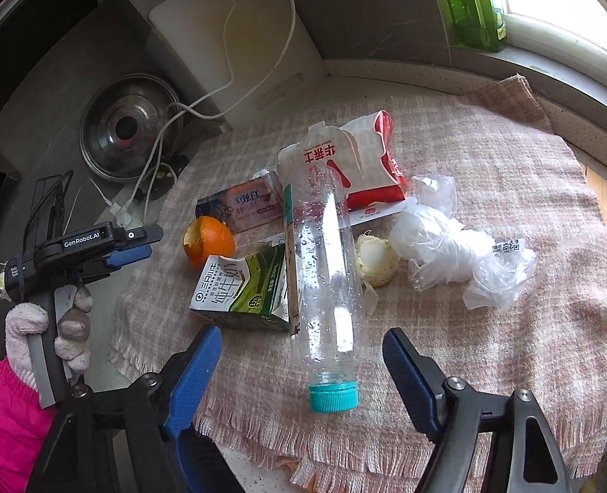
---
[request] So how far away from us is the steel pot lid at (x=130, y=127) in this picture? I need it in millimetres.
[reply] around 510 millimetres
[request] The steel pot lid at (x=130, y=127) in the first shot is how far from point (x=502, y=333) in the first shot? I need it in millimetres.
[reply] around 777 millimetres
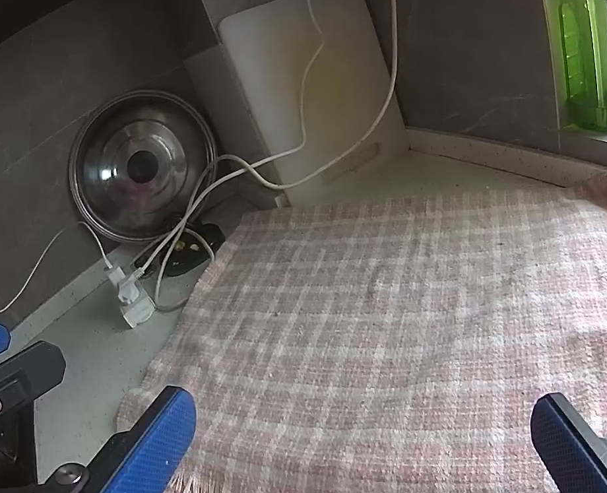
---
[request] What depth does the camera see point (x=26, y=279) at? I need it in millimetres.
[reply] around 705 millimetres
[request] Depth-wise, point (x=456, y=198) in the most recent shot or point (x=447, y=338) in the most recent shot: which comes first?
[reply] point (x=447, y=338) in the most recent shot
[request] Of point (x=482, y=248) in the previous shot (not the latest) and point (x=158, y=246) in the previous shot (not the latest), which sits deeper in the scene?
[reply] point (x=158, y=246) in the previous shot (not the latest)
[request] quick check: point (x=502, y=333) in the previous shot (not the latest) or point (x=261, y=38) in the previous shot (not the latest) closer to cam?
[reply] point (x=502, y=333) in the previous shot (not the latest)
